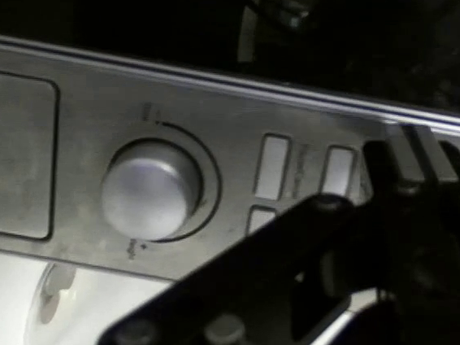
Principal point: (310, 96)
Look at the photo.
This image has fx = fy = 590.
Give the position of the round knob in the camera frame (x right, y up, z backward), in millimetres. (-51, -27, -194)
